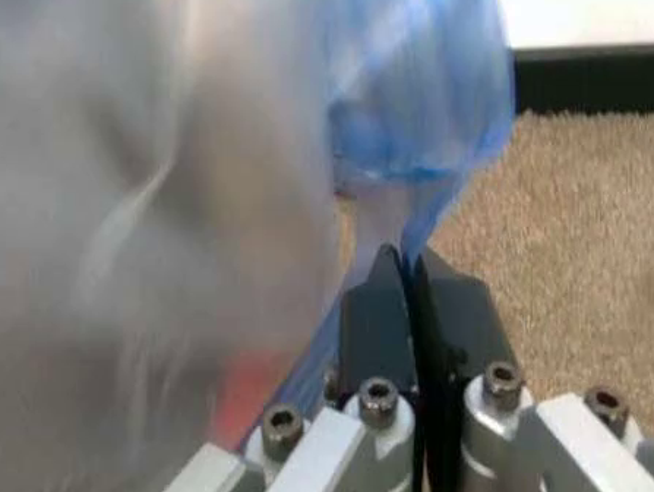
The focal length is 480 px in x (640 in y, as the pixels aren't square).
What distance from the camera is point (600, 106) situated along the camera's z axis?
1.328ft

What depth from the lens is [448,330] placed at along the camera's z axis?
0.10 meters

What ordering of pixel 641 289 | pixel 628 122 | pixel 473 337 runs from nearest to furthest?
pixel 473 337
pixel 641 289
pixel 628 122

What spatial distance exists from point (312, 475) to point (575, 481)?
38 mm

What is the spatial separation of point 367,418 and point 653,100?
43.1 cm

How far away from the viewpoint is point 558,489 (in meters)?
0.07

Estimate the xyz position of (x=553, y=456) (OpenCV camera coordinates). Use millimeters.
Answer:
(35, 24, 71)

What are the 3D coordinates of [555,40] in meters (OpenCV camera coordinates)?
(0.189, -0.127, 0.385)

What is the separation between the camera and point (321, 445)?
0.07m

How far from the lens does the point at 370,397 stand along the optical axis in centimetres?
8.6

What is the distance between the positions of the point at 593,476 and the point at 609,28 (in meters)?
0.40

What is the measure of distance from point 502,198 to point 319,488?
13.81 inches

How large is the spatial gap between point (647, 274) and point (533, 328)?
93 mm

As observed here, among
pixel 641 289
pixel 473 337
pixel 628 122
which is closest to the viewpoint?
pixel 473 337

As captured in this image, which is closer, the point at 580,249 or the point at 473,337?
the point at 473,337

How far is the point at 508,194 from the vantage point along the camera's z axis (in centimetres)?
38.3

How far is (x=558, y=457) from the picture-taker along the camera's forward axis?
0.229ft

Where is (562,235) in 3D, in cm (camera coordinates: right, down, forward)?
(18.1, -0.6, 35.5)

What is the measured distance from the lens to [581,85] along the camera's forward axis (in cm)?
39.9

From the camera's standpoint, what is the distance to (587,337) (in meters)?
0.31
